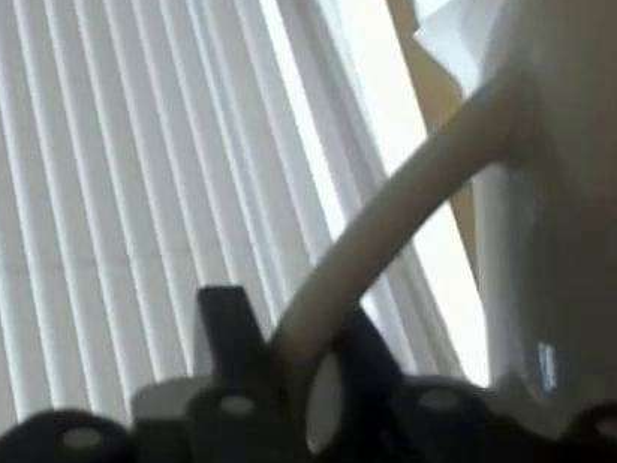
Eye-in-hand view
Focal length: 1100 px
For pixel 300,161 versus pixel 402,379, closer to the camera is pixel 402,379.
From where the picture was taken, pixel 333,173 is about 75.4 cm away.
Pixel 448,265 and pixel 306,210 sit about 9.6 cm from each other.
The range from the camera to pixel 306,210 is 74.2 cm.
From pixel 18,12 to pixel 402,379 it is 59.9 cm.
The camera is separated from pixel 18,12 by 68.4 cm.
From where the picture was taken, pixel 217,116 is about 73.5 cm away.
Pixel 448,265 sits 73.6 cm from the camera.
